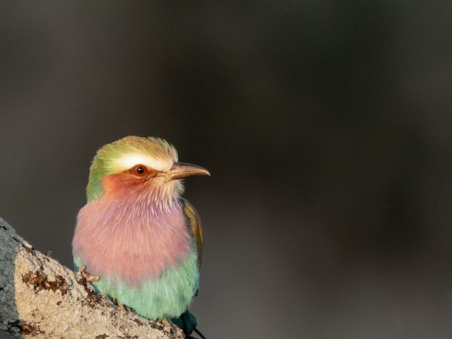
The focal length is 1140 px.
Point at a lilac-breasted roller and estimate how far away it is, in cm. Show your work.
Pixel: (141, 229)
Edges: (125, 138), (157, 319)
Span in the image = √((157 − 125)² + (319 − 138)²) = 184 px
Real span ≈ 12.5 cm
Distance from the camera = focal length × real span / span in the image = 1140 × 12.5 / 184 = 77.4 cm
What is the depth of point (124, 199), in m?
0.78
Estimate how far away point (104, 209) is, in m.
0.78
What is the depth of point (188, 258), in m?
0.78
